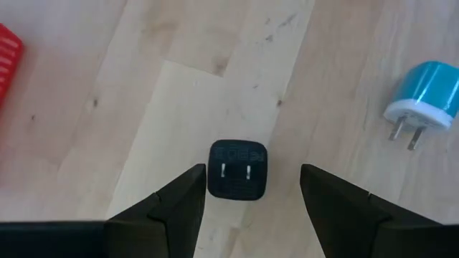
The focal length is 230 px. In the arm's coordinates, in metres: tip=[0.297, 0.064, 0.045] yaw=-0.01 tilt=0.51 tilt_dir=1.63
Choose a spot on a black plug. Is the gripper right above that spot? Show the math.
Black plug: pixel (237, 170)
Going straight down, the gripper lands at: (252, 171)
Gap right in the picture ≈ -0.007 m
Gap up in the picture ≈ 0.001 m
Picture right, in the arm's axes = (cos(yaw), sin(yaw)) = (cos(-0.01), sin(-0.01)) = (1.000, -0.010)
Picture up, in the arm's axes = (-sin(yaw), cos(yaw)) = (0.010, 1.000)
Move = gap right * picture right + gap up * picture up = -0.007 * (1.000, -0.010) + 0.001 * (0.010, 1.000) = (-0.007, 0.001) m
Target = tip + move = (0.297, 0.064) + (-0.007, 0.001) = (0.290, 0.065) m
Length of the move = sqrt((-0.007)^2 + 0.001^2) = 0.007 m
Lined up (within 0.02 m)? 0.007 < 0.02, so yes
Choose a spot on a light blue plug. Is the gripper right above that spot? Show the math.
Light blue plug: pixel (424, 97)
Going straight down, the gripper lands at: (252, 171)
Gap right in the picture ≈ 0.101 m
Gap up in the picture ≈ 0.041 m
Picture right, in the arm's axes = (cos(yaw), sin(yaw)) = (cos(-0.01), sin(-0.01)) = (1.000, -0.010)
Picture up, in the arm's axes = (-sin(yaw), cos(yaw)) = (0.010, 1.000)
Move = gap right * picture right + gap up * picture up = 0.101 * (1.000, -0.010) + 0.041 * (0.010, 1.000) = (0.101, 0.040) m
Target = tip + move = (0.297, 0.064) + (0.101, 0.040) = (0.398, 0.104) m
Length of the move = sqrt(0.101^2 + 0.040^2) = 0.109 m
Lined up (within 0.02 m)? 0.109 >= 0.02, so no
